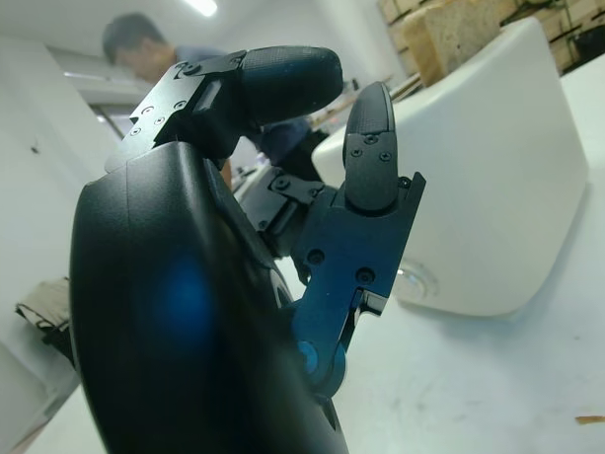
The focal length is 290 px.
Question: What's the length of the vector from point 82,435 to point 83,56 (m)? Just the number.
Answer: 3.73

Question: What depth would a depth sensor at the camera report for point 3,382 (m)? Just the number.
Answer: 1.52

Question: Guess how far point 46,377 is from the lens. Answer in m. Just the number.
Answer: 1.69

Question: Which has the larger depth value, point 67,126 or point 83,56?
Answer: point 83,56

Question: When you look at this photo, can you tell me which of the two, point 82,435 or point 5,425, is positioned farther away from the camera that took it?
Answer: point 5,425

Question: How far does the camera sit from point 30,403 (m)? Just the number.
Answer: 1.58

